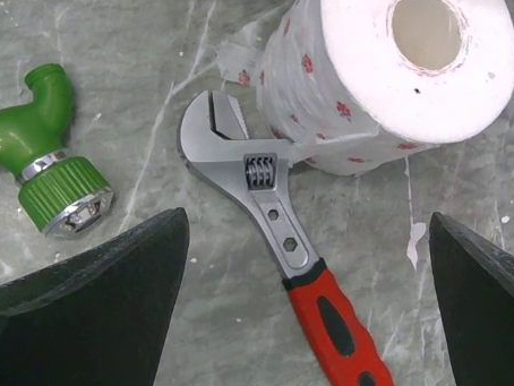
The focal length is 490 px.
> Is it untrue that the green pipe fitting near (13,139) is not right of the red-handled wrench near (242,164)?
No
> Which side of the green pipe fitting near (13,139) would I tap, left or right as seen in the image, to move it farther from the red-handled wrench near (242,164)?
Right
